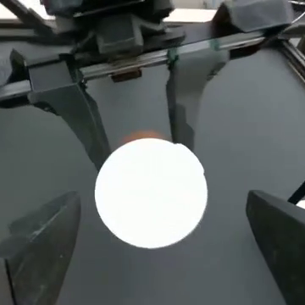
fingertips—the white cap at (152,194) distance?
0.3 in
